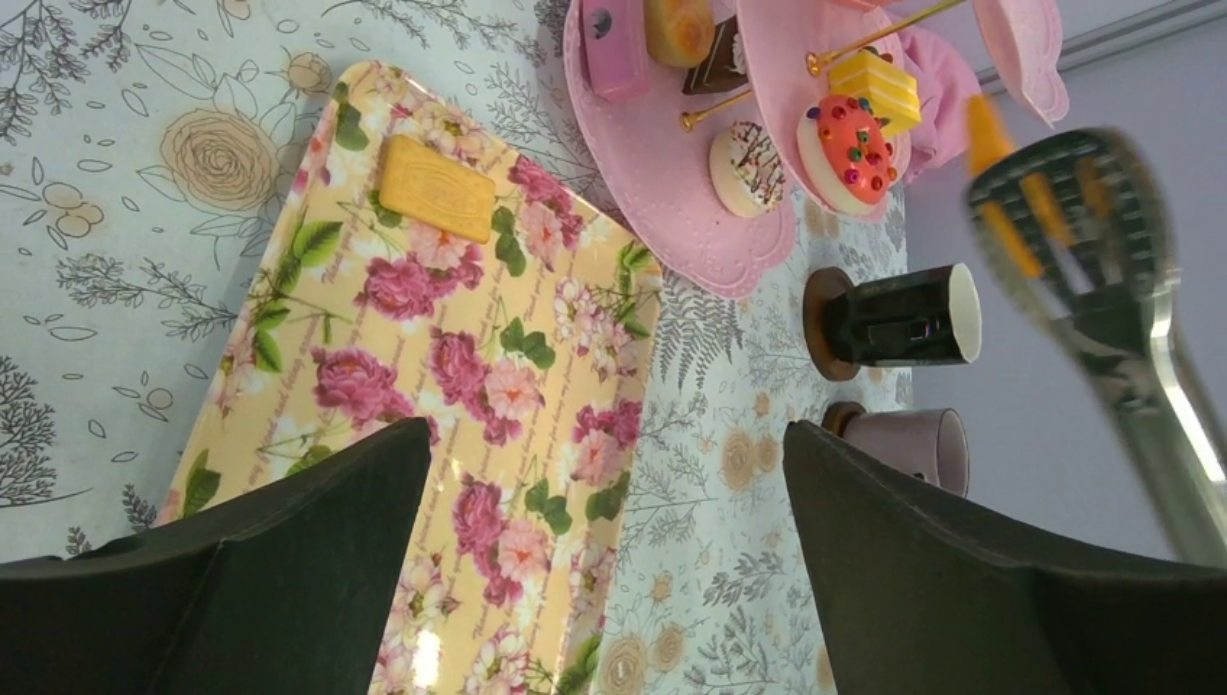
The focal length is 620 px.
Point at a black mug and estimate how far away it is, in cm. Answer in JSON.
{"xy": [900, 322], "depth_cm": 50.2}
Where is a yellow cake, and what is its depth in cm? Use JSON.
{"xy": [867, 78], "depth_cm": 36.9}
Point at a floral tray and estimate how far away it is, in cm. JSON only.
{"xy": [407, 322], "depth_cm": 27.9}
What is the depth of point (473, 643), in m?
0.288
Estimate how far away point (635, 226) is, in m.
0.369
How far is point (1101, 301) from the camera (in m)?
0.190
